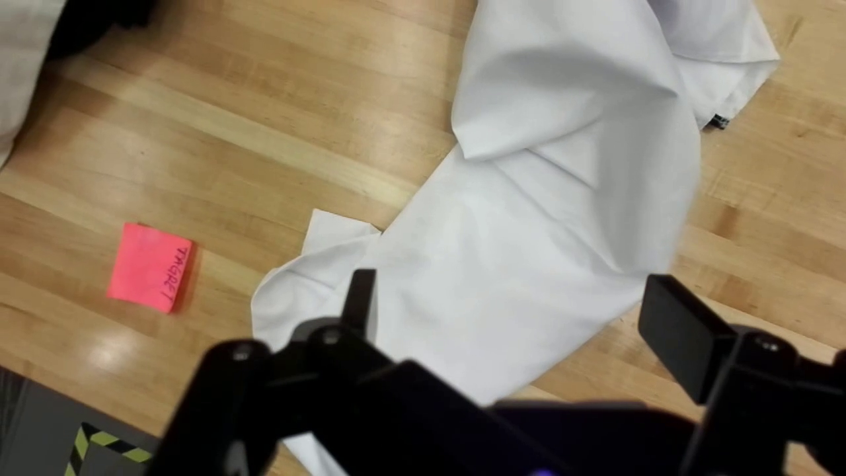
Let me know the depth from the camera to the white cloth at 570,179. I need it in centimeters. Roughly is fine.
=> 42
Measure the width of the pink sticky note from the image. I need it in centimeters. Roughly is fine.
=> 7
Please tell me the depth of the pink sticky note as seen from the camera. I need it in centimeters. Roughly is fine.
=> 48
